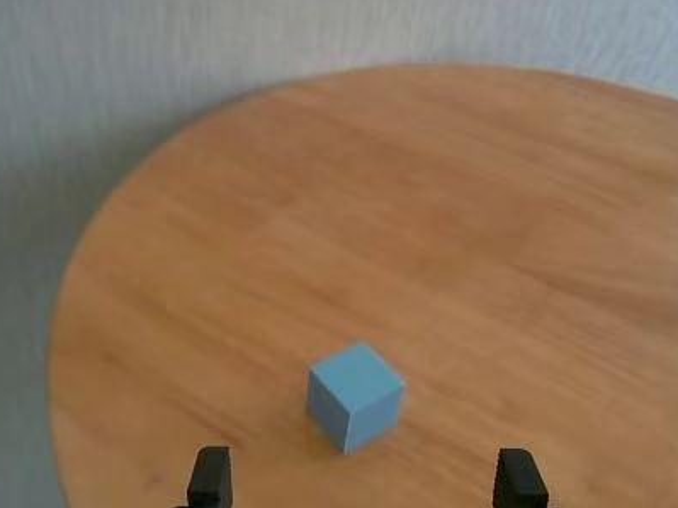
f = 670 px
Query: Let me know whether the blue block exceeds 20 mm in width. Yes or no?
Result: yes
